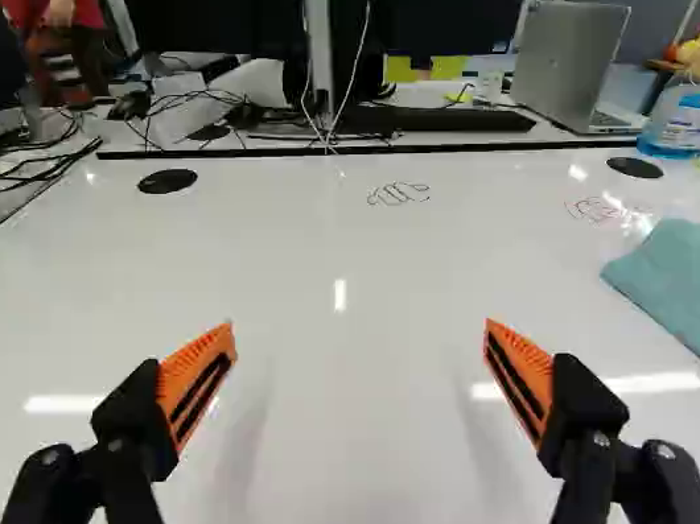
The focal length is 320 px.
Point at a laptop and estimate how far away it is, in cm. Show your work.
Location: (571, 38)
Opposite edges: (578, 3), (578, 132)
Size in pixels = 132 − 3 = 129 px
Actual size ≈ 26.2 cm
Distance from the camera = focal length × actual size ÷ size in pixels = 320 × 26.2 ÷ 129 = 65.0 cm
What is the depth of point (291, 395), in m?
0.24
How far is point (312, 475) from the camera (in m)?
0.20
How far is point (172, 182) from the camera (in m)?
0.48
